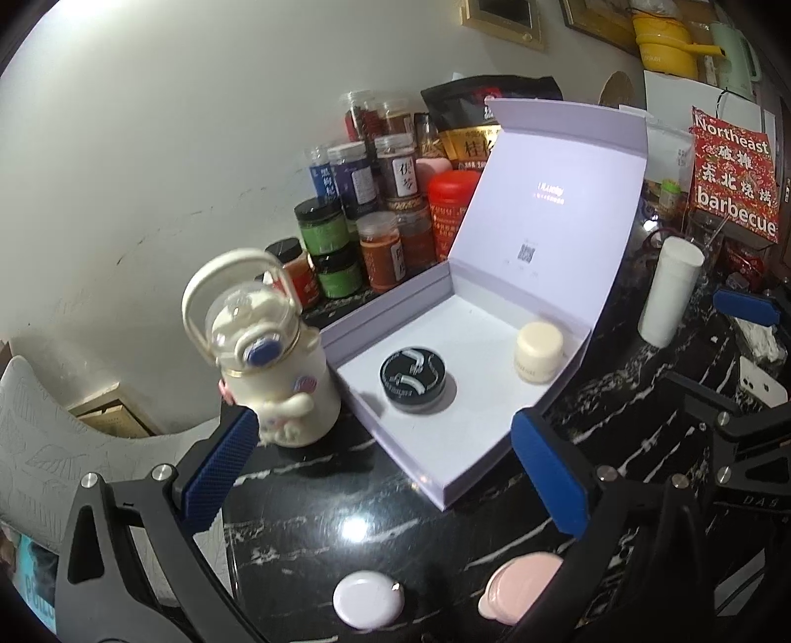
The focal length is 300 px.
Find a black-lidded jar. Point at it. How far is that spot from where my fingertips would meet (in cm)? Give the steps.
Where the fingertips would meet: pixel (385, 395), depth ≈ 13.1 cm
Black-lidded jar: pixel (339, 273), depth ≈ 46.8 cm
Forward = object depth - fingertip depth = 46.8 - 13.1 = 33.7 cm
Right of the fingertips ≈ -7.3 cm
Down from the fingertips ≈ -10.2 cm
Straight-line distance = √(forward² + right² + down²) = √(33.7² + (-7.3)² + (-10.2)²) = 36.0 cm
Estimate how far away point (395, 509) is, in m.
0.23
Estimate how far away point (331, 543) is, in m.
0.21
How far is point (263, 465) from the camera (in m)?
0.28
